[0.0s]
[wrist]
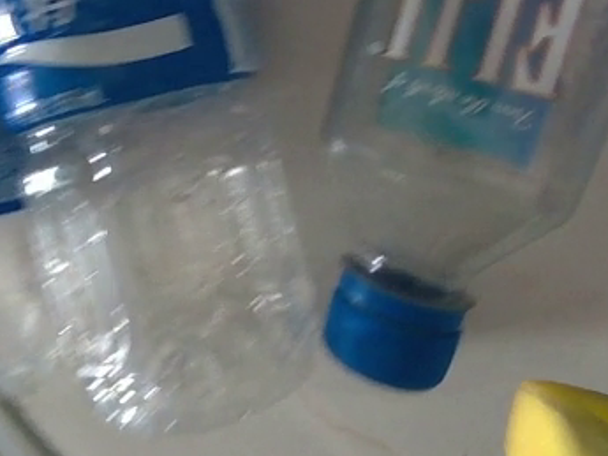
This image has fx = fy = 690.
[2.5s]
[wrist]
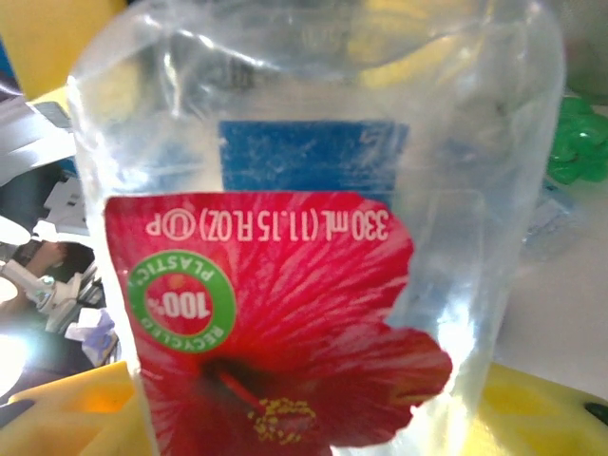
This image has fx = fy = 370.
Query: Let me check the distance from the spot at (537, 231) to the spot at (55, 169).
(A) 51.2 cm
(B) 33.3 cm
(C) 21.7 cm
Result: (A)
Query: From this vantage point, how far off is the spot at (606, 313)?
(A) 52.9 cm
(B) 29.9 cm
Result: (B)
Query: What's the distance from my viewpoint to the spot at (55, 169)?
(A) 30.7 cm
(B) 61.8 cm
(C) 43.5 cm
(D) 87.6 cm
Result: (C)
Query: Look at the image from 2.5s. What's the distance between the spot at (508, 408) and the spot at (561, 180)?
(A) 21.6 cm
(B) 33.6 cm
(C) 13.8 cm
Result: (B)
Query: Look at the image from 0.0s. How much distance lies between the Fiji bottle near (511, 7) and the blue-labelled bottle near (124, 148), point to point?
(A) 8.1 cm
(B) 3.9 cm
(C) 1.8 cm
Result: (A)
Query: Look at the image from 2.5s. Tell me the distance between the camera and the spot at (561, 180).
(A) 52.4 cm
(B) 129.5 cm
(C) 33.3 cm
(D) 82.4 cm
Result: (C)
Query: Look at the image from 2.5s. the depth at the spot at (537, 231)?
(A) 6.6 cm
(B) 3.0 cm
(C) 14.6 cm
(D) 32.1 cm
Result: (D)
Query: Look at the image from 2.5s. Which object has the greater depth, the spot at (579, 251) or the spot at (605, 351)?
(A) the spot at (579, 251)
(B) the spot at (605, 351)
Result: (A)
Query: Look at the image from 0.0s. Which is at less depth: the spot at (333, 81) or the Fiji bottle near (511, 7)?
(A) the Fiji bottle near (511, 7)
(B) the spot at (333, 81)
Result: (A)
